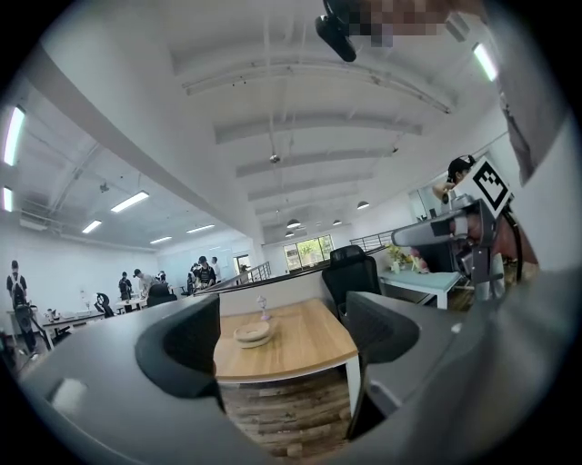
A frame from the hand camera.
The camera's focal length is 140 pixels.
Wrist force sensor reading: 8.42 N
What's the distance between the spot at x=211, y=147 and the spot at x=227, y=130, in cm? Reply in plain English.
The distance is about 55 cm.
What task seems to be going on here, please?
Possibly reaching for items on a table, but it's unclear.
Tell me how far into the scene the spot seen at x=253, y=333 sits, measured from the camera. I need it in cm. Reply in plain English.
That's 68 cm.
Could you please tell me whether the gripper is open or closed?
It is open.
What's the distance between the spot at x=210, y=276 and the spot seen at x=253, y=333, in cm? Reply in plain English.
276 cm or so.
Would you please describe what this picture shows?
A fisheye view from a gripper shows a wooden-topped table with a round, pale object and a small figure-like item on it, in a large white room with chairs, other tables and several people in the background.
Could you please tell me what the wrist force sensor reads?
8.42 N
